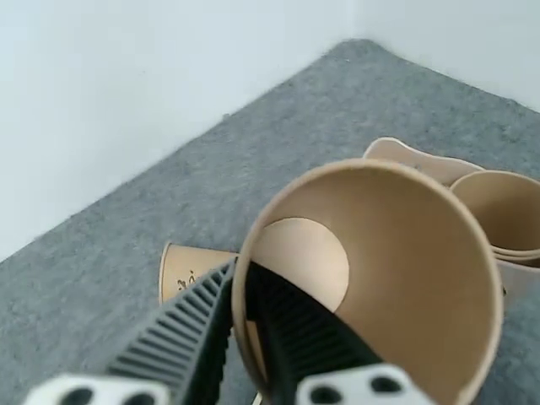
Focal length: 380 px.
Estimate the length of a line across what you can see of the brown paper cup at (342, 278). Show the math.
Actual size ≈ 8.6 cm
Edges: (234, 274), (500, 286)
Size in the image = √((500 − 234)² + (286 − 274)²) = 266 px
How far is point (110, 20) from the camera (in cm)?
42.2
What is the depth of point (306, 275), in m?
0.176
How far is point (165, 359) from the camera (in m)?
0.085
